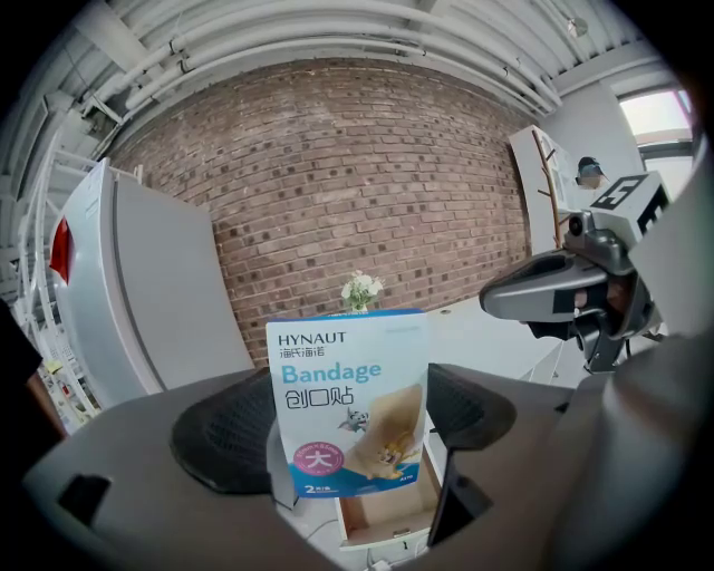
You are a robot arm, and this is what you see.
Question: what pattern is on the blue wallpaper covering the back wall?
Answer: there's no blue wallpaper, the back wall is reddish-brown brick.

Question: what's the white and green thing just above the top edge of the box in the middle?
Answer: flowers

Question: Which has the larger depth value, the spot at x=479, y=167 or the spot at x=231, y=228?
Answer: the spot at x=479, y=167

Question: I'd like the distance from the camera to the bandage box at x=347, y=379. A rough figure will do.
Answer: about 71 mm

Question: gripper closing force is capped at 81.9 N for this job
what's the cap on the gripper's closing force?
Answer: 81.9 N

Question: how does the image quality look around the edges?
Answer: it's a fisheye view with bent lines and dark corners.

